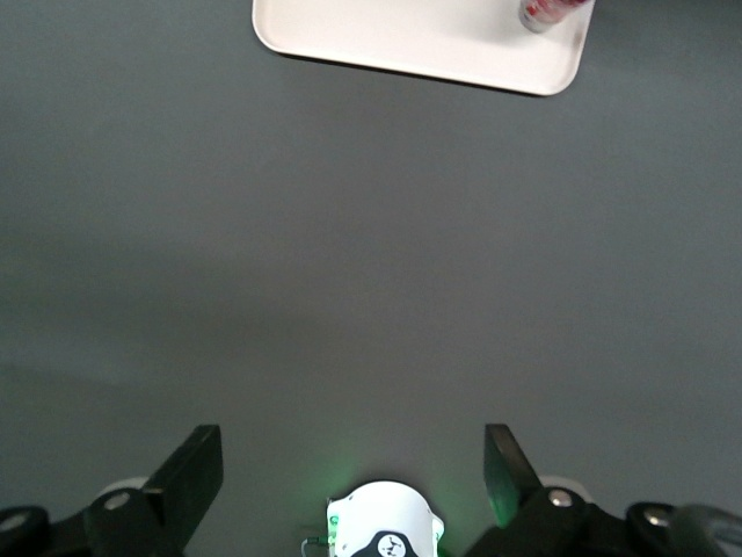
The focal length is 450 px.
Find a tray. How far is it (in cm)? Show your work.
Pixel: (406, 40)
Opposite edges: (268, 48), (583, 48)
Size in pixels = 583 - 268 = 315 px
Physical size ~ 35.9 cm
Depth = focal length * physical size / size in pixels = 450 * 35.9 / 315 = 51.3 cm
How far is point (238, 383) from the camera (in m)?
0.626
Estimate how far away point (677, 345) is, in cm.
60.6
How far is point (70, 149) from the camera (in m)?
0.544
